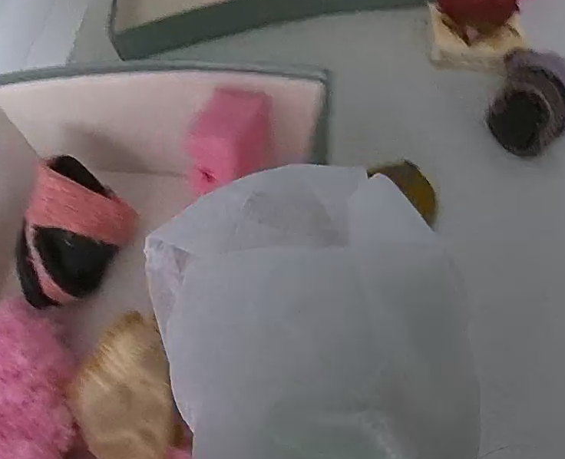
Between the pink sponge @ (x=229, y=133) and the white drawstring pouch @ (x=320, y=376), how far is it (cm)? No need to be exact. Answer in JSON.
Answer: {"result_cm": 15}
Check which of the white drawstring pouch @ (x=320, y=376) and the pink-and-black knit @ (x=66, y=237) is farther from the camera. Answer in JSON.
Answer: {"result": "pink-and-black knit"}
How far into the scene is the pink sponge @ (x=229, y=133), counting from the camera (cm)? No need to be exact. Answer in JSON.
Answer: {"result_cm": 20}
Find the depth of the spot at pixel (x=241, y=384). I need it in cm. No need to be exact. Answer in JSON.
Answer: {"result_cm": 8}
the depth at the tan puff @ (x=124, y=399) (cm)? No need to be exact. Answer in JSON.
Answer: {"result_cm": 20}
What depth does the camera see the spot at pixel (x=160, y=21) at (cm)? No need to be exact. Answer in JSON.
Answer: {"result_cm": 34}
So how far away from us is the spot at pixel (x=339, y=44) in this picture (cm)? No need to be exact. Answer in JSON.
Answer: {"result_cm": 36}
